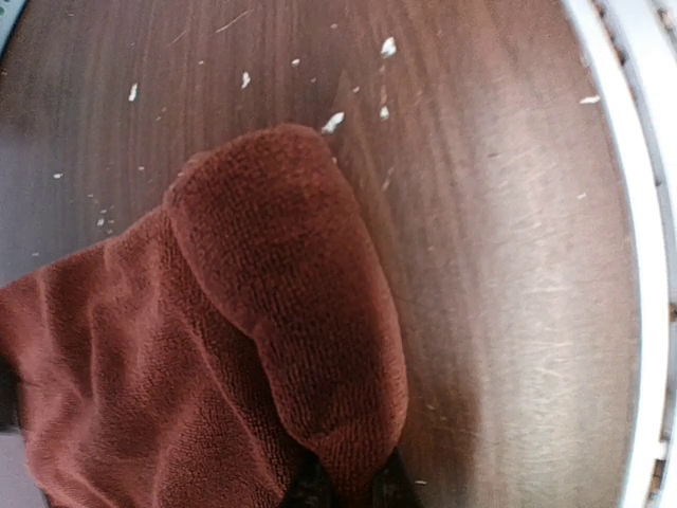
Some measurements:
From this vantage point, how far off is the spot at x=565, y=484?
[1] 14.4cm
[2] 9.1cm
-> [2]
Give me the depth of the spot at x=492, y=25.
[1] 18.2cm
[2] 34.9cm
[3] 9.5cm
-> [3]
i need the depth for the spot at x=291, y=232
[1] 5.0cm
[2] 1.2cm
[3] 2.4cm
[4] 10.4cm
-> [4]
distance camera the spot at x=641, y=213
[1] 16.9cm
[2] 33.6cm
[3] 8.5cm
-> [3]
